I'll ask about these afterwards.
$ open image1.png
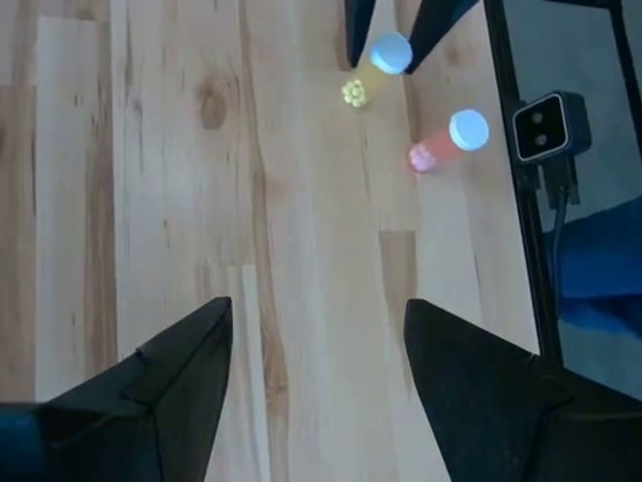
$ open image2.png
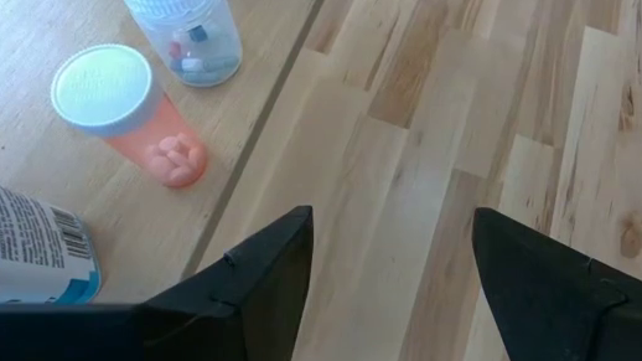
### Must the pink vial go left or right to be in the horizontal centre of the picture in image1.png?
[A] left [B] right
A

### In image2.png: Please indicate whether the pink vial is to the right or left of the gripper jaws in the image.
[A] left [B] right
A

